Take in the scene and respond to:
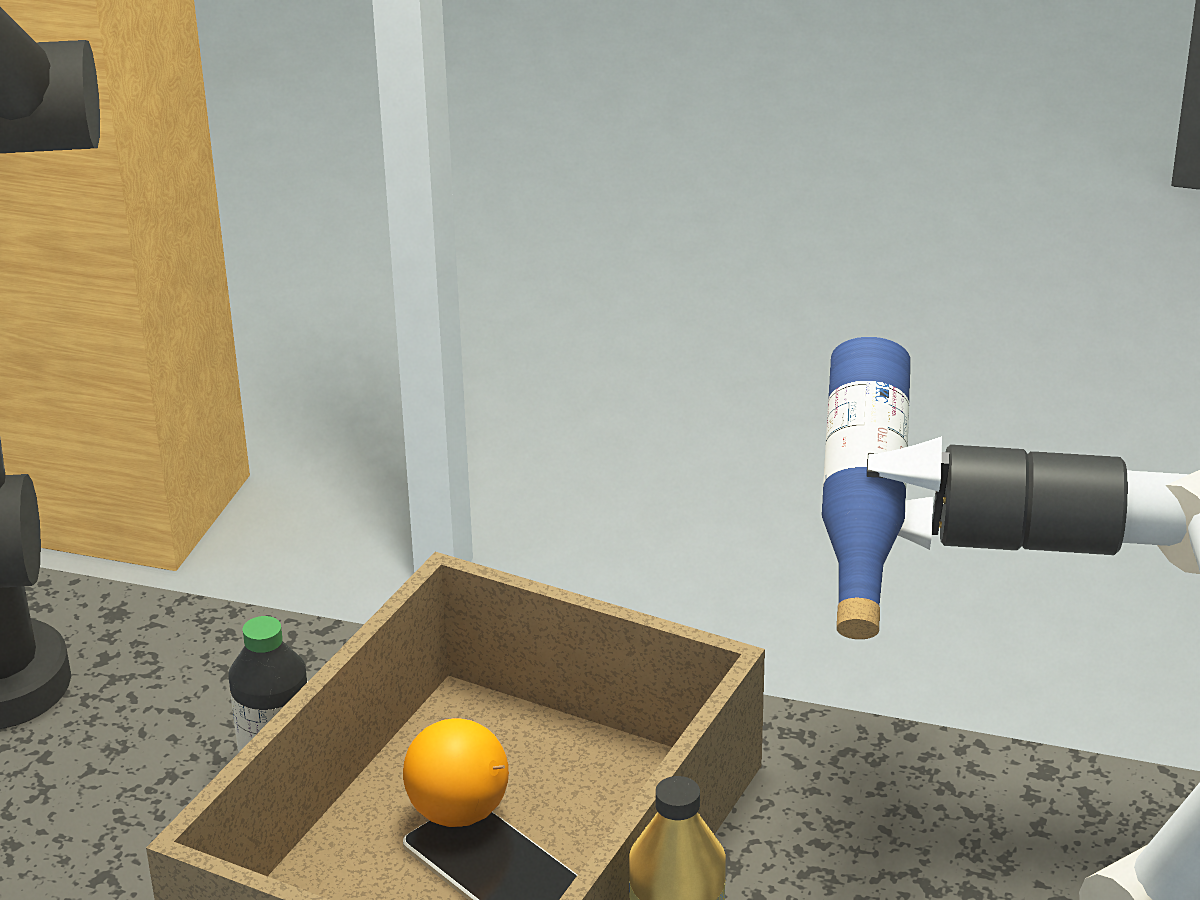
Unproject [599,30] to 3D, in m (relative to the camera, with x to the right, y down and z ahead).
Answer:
(-0.001, -0.928, 5.109)

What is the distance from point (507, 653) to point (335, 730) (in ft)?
0.591

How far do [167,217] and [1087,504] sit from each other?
1.880m

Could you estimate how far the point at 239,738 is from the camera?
1.843m

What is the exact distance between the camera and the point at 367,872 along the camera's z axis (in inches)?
69.81

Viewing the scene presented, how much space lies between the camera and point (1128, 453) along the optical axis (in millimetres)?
3648

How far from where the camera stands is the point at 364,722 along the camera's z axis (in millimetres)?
1855

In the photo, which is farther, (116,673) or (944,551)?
(944,551)

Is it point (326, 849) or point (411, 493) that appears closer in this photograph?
point (326, 849)

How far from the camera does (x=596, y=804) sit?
72.21 inches

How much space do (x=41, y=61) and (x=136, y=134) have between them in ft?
4.038

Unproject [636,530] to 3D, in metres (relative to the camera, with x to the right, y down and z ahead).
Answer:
(0.055, 0.122, 3.491)

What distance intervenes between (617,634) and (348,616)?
1.515m

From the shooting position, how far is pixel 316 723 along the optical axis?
5.848 ft

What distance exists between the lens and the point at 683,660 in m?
1.837

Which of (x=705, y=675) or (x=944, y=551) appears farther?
(x=944, y=551)

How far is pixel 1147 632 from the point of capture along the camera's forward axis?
3.261m

